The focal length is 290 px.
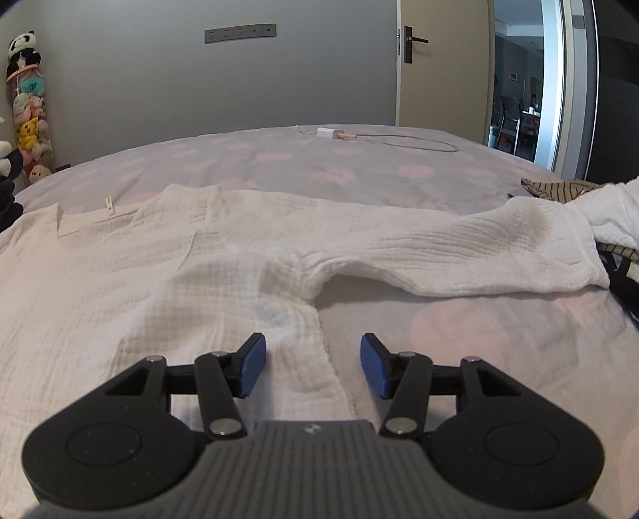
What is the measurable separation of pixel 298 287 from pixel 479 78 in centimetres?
223.6

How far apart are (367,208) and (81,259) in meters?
0.329

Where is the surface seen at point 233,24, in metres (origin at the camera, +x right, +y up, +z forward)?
(-0.475, 1.422, 1.263)

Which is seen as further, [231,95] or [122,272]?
[231,95]

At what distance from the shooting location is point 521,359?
0.153 meters

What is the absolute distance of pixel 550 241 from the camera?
265 mm

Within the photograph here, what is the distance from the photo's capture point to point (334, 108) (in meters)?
1.624

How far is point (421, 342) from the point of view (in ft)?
0.566

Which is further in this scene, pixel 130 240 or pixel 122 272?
pixel 130 240

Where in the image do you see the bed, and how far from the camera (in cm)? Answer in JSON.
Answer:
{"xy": [359, 168], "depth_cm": 47.9}

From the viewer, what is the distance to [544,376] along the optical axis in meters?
0.140

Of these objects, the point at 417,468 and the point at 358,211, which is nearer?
the point at 417,468

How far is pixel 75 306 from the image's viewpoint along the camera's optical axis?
191mm

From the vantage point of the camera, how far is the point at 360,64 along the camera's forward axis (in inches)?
58.54

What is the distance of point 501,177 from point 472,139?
5.532 ft

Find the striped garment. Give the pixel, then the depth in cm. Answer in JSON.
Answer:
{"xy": [560, 187], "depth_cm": 34.5}

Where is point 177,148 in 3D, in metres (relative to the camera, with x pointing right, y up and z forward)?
(-0.382, 0.336, 0.725)

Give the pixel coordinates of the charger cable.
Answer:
(385, 135)

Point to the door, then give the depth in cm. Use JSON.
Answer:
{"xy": [439, 64], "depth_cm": 145.6}

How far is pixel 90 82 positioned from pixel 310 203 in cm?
197.8

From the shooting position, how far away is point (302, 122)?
1648 millimetres
